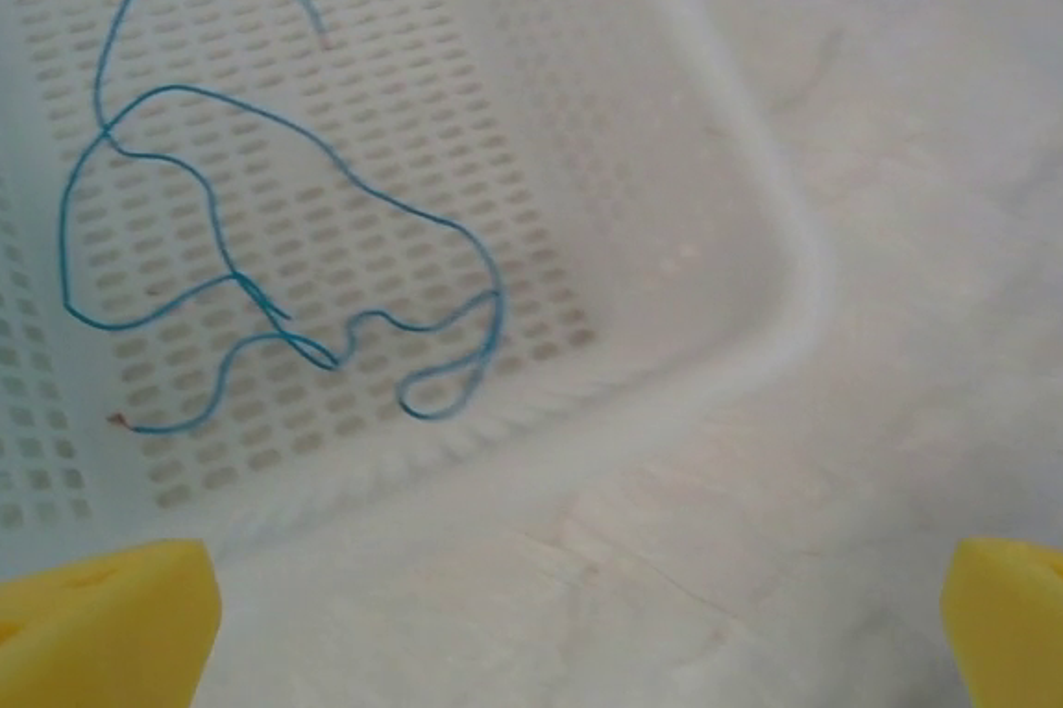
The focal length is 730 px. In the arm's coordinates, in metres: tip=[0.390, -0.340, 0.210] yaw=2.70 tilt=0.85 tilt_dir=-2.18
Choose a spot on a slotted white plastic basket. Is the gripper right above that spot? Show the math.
Slotted white plastic basket: pixel (733, 228)
Where the gripper would land: (479, 588)
Offset right in the picture: about 0.068 m
Offset up in the picture: about 0.104 m
Picture right, in the arm's axes = (cos(yaw), sin(yaw)) = (cos(2.70), sin(2.70)) = (-0.904, 0.427)
Picture up, in the arm's axes = (-sin(yaw), cos(yaw)) = (-0.427, -0.904)
Move = offset right * picture right + offset up * picture up = 0.068 * (-0.904, 0.427) + 0.104 * (-0.427, -0.904) = (-0.106, -0.065) m
Goal = tip + move = (0.390, -0.340) + (-0.106, -0.065) = (0.284, -0.405) m
Distance to move = sqrt((-0.106)^2 + (-0.065)^2) = 0.124 m
Lined up (within 0.02 m)? 0.124 >= 0.02, so no
